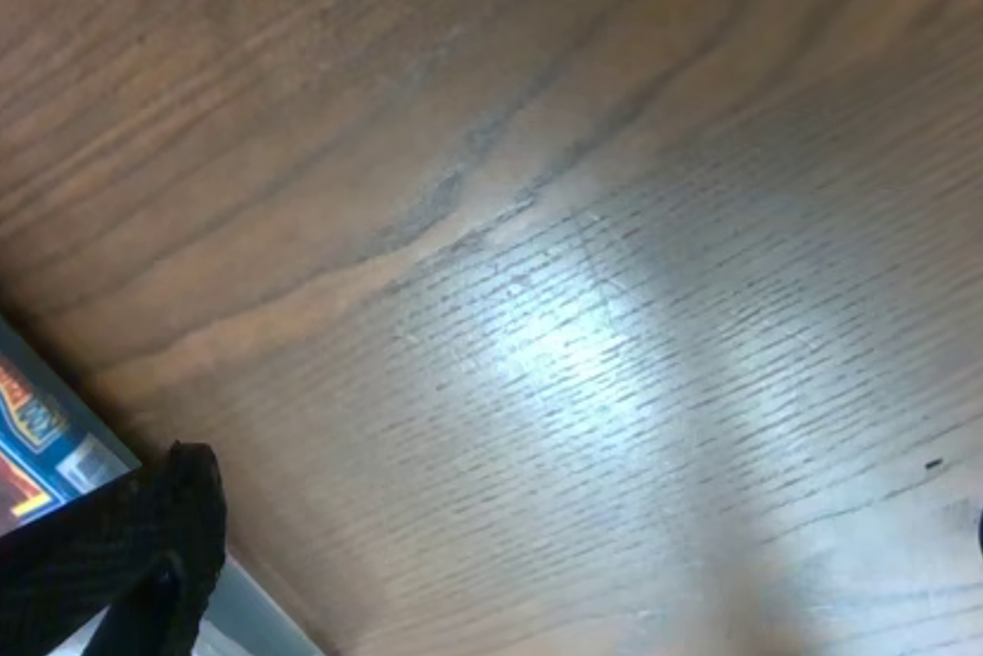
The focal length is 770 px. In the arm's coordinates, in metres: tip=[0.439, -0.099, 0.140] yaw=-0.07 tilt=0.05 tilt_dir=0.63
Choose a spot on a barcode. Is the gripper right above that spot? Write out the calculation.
Barcode: at (91, 467)
Spot straight below the gripper: (587, 152)
Gap right in the image ≈ -0.169 m
Gap up in the image ≈ -0.107 m
Image right, in the arm's axes = (cos(yaw), sin(yaw)) = (cos(-0.07), sin(-0.07)) = (0.998, -0.070)
Image up, in the arm's axes = (-sin(yaw), cos(yaw)) = (0.070, 0.998)
Move = gap right * image right + gap up * image up = -0.169 * (0.998, -0.070) + (-0.107) * (0.070, 0.998) = (-0.176, -0.095) m
Goal = tip + move = (0.439, -0.099) + (-0.176, -0.095) = (0.263, -0.194) m
Distance to move = sqrt((-0.176)^2 + (-0.095)^2) = 0.200 m
Lined up (within 0.02 m)? 0.200 >= 0.02, so no
